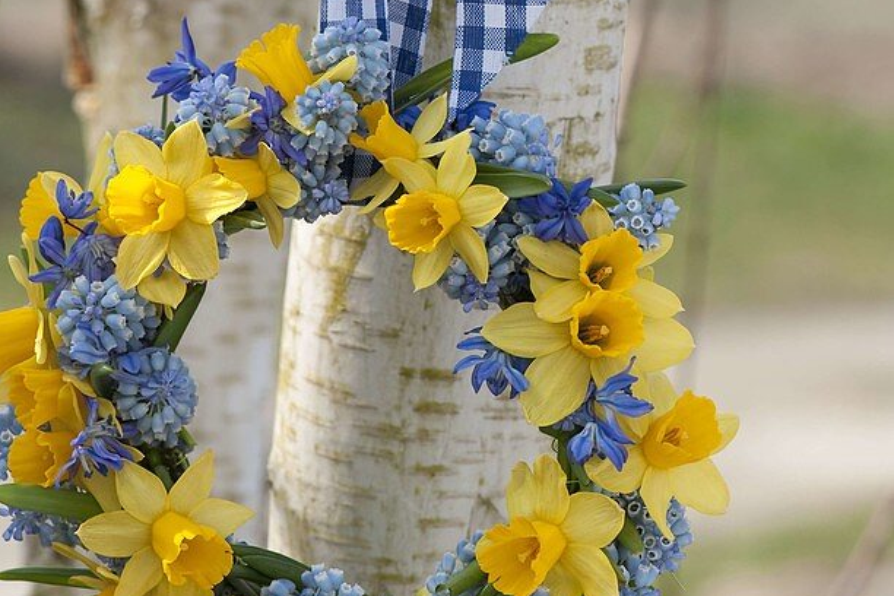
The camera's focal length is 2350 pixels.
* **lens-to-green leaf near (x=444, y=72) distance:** 28.9 inches
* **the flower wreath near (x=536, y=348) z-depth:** 27.7 inches
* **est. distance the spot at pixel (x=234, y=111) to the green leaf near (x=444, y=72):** 2.6 inches
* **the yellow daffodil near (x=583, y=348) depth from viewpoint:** 27.4 inches
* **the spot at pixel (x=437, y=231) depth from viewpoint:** 27.9 inches
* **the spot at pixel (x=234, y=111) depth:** 28.6 inches
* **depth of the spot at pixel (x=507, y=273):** 28.3 inches
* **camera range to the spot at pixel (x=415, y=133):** 28.3 inches
